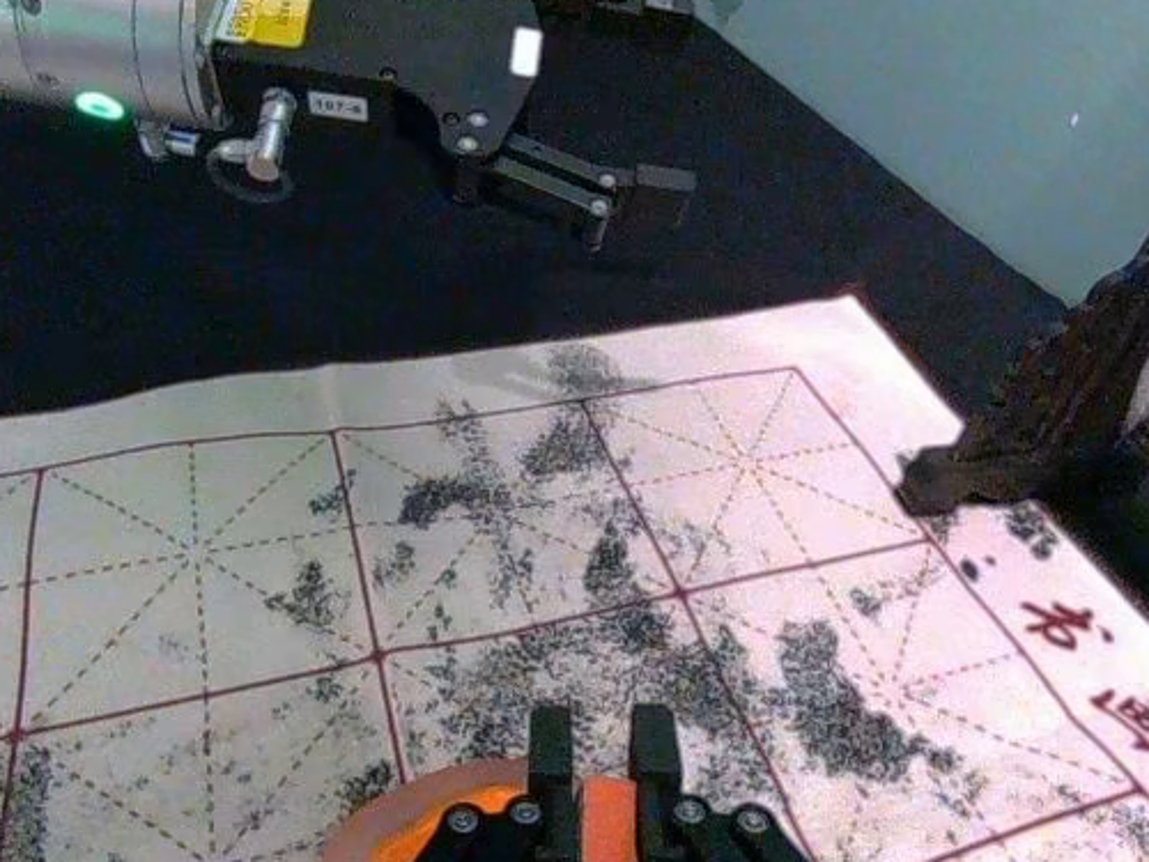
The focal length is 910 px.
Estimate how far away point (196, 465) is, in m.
0.318
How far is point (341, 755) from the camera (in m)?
0.246
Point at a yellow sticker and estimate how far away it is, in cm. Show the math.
Pixel: (270, 12)
Opposite edges: (233, 6), (306, 24)
Span in the image = √((306 - 233)² + (24 - 6)²) = 75 px
True span ≈ 2.3 cm
Distance from the camera = focal length · true span / span in the image = 910 · 2.3 / 75 = 27.9 cm
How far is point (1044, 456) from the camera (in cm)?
31.9
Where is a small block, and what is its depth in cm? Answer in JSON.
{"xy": [610, 830], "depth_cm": 15.1}
